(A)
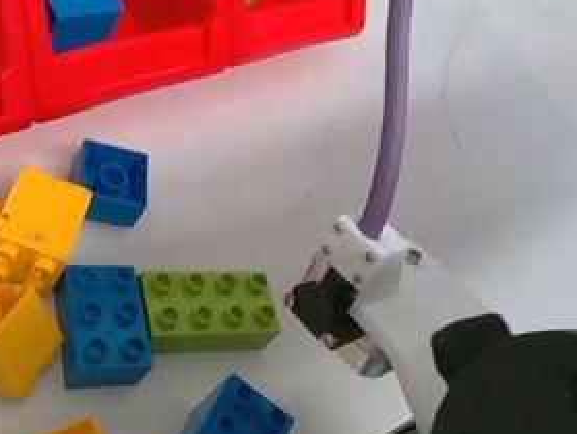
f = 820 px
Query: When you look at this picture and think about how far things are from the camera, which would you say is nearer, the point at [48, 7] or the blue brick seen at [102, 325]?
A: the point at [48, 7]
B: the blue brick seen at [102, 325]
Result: B
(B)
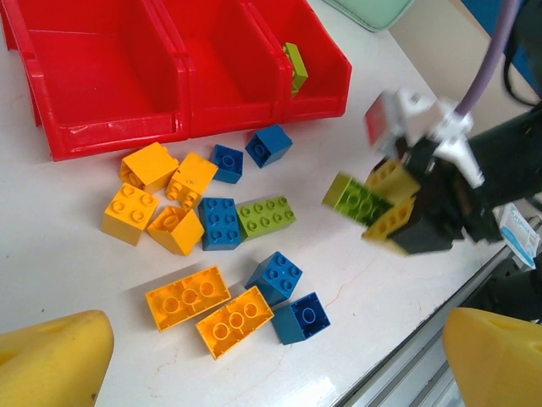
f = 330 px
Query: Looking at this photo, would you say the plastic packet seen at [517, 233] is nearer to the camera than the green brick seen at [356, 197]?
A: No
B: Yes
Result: A
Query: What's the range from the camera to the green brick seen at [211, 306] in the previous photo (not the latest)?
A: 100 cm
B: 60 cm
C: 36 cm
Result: C
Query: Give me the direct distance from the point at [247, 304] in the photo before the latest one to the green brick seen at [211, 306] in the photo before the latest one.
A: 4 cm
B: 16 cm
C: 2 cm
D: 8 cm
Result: C
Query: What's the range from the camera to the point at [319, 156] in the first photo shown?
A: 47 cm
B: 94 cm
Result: A
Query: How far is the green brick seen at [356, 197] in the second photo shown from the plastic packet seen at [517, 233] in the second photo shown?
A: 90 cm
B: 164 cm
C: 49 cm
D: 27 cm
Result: C
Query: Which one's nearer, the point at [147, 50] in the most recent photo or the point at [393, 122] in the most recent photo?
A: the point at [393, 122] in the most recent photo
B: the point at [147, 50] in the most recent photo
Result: A
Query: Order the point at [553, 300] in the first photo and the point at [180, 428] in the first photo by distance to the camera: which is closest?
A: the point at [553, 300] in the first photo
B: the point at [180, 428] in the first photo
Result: B
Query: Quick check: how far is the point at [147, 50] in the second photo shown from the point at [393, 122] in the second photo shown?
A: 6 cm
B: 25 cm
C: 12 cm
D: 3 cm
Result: B
